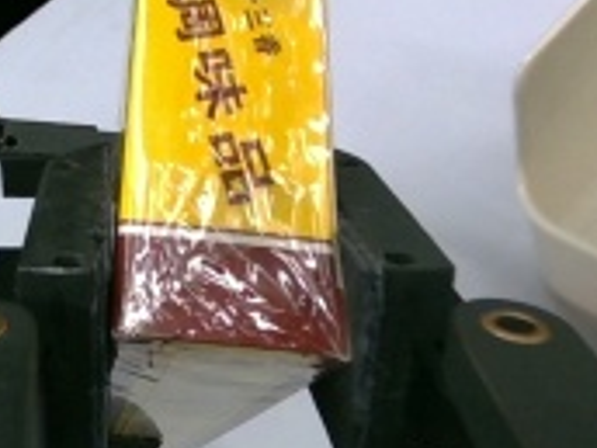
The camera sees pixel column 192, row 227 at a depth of 8 cm.
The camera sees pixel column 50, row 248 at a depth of 8 cm.
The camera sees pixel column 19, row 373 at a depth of 6 cm.
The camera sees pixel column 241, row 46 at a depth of 9 cm.
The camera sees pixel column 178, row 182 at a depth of 8 cm.
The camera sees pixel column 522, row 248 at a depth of 31 cm.
